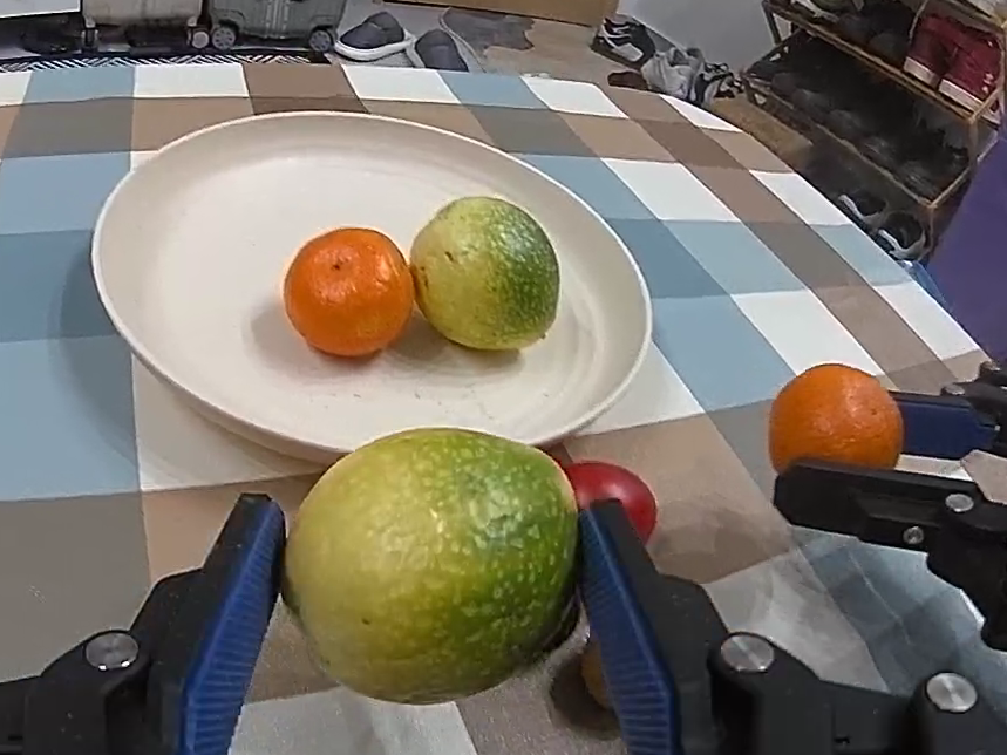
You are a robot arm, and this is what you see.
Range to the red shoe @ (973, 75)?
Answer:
Maybe 1089 millimetres.
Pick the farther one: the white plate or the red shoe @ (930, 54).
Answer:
the red shoe
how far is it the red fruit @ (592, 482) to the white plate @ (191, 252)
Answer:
167 millimetres
